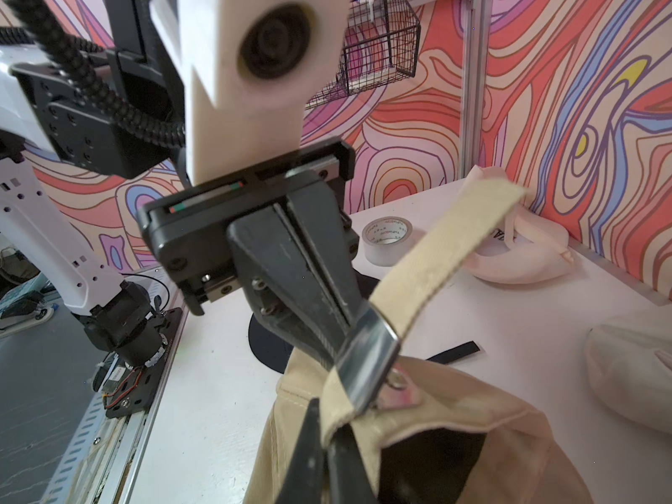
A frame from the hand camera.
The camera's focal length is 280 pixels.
[INFO] depth order the point at (637, 130) vs the point at (302, 305) - farther: The point at (637, 130)
[INFO] d(the point at (556, 282), the point at (637, 130)): 21.3 centimetres
[INFO] depth to the point at (65, 138): 18.3 centimetres
[INFO] the point at (573, 314) distance from viewpoint: 39.1 centimetres
